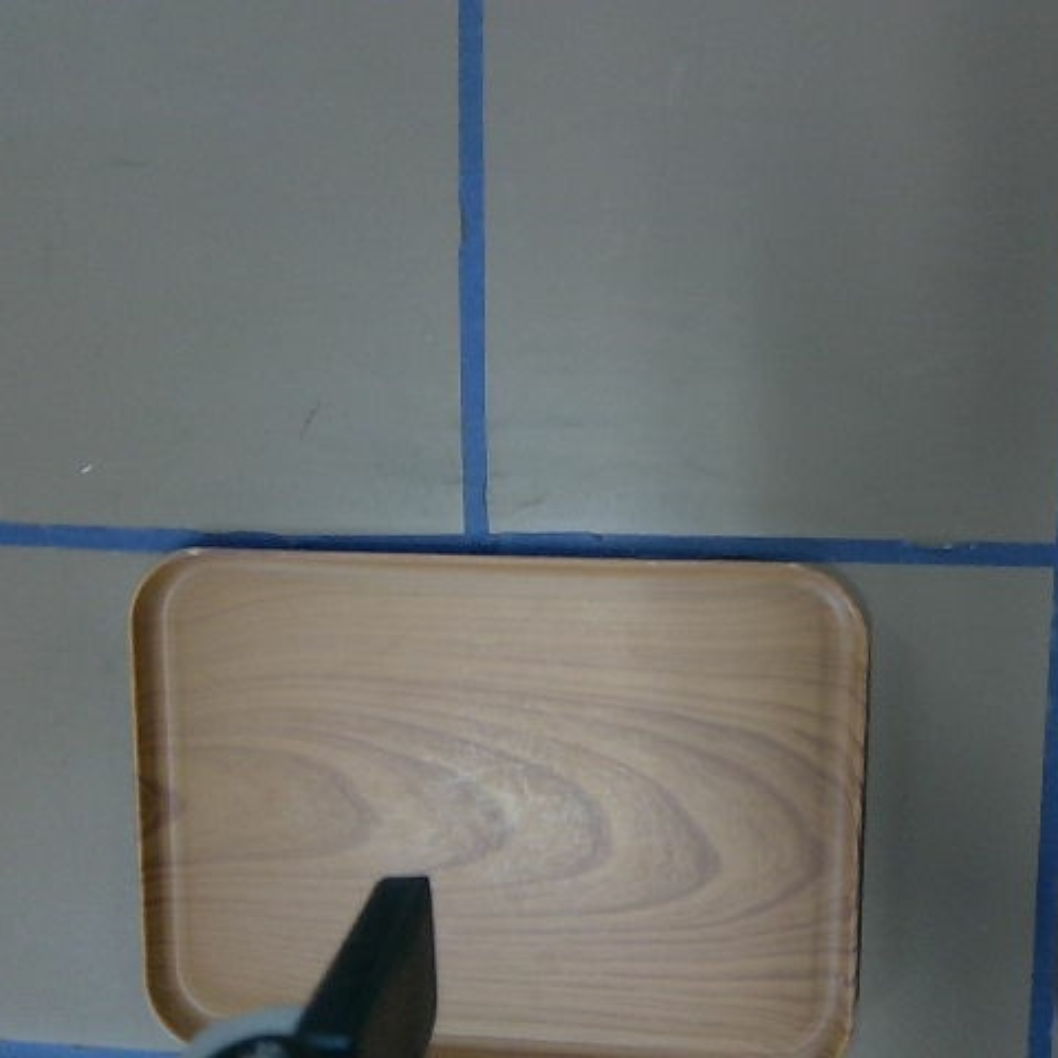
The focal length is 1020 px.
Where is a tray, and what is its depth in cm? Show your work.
Location: (611, 750)
Edges: (140, 799), (860, 816)
Apparent size = sqrt((860 - 140)^2 + (816 - 799)^2) = 720 px
Physical size ≈ 31.6 cm
Depth = focal length * physical size / apparent size = 1020 * 31.6 / 720 = 44.8 cm
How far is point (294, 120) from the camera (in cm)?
42.2
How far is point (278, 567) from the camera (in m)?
0.440
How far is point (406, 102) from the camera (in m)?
0.418
